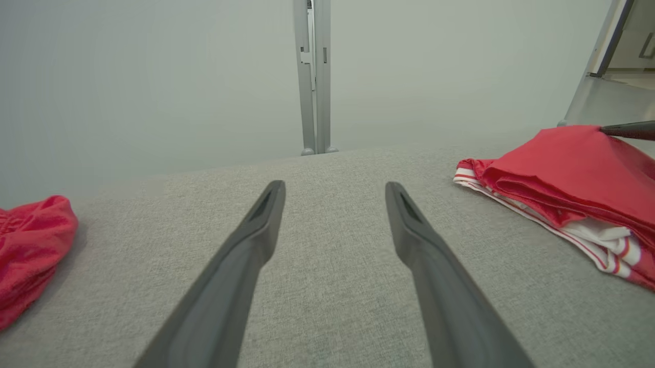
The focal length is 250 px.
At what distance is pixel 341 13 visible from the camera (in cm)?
56.9

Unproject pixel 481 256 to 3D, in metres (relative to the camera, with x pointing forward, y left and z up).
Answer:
(0.211, -0.132, -0.070)

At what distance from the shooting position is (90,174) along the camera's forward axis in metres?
0.61

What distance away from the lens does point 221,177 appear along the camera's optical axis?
0.34m

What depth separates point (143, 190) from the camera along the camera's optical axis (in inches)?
12.52

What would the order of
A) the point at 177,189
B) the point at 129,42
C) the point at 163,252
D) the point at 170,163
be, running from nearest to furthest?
the point at 163,252 → the point at 177,189 → the point at 129,42 → the point at 170,163

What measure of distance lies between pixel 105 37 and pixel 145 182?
1.269ft

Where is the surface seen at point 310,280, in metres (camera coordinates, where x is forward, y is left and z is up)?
(0.194, 0.013, -0.083)

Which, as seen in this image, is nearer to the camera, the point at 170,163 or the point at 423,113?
the point at 170,163

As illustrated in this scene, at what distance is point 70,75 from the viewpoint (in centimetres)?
50.3

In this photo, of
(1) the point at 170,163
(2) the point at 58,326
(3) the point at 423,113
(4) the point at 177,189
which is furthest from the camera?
(3) the point at 423,113

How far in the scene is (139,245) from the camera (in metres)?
0.23

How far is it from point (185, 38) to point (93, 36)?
0.18 metres

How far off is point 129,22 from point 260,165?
440 millimetres

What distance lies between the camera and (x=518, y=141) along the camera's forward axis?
42.8 centimetres

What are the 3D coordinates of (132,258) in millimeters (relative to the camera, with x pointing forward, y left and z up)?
(216, 174, -75)

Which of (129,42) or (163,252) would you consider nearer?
(163,252)

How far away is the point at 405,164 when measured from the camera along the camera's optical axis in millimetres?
360

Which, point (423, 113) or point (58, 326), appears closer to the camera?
point (58, 326)

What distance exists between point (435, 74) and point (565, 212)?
0.57 m

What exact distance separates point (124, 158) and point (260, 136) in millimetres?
344

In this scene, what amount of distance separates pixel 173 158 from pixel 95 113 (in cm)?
18.7

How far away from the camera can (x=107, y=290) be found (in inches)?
7.43
